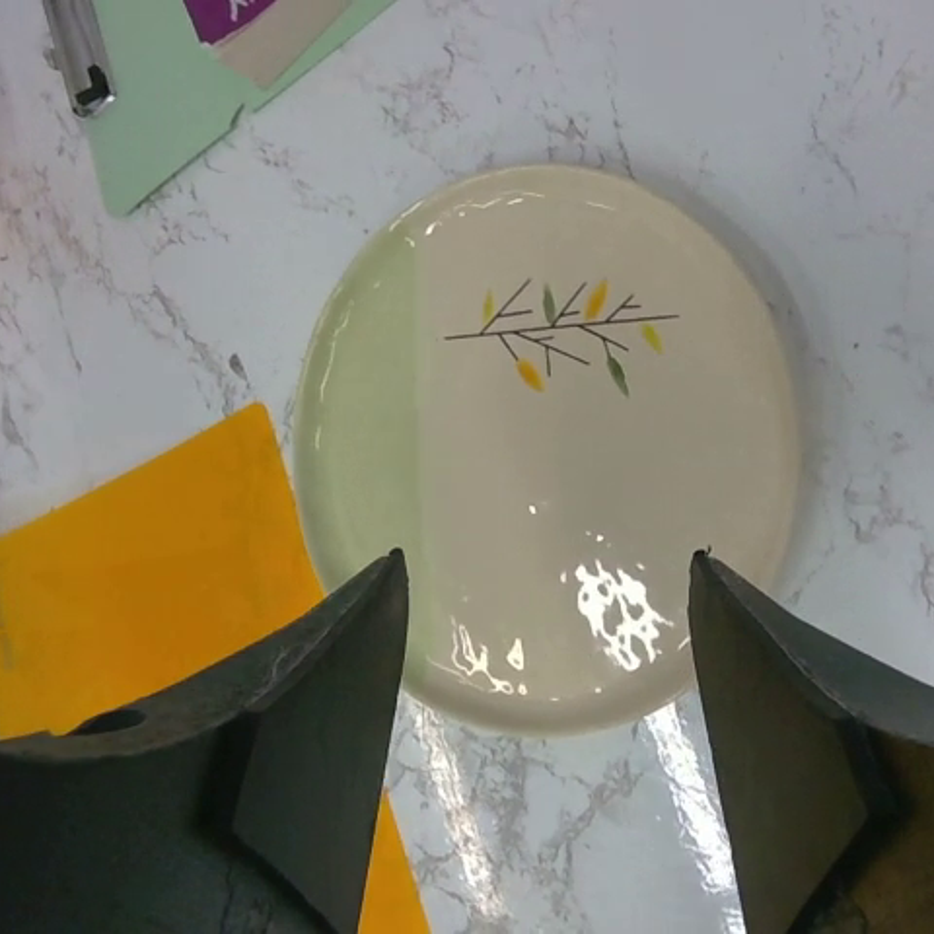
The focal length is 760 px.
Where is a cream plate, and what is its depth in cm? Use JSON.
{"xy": [545, 403], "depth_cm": 28.8}
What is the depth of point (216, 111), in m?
0.358
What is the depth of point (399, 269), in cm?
31.6
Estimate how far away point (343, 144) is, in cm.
32.9
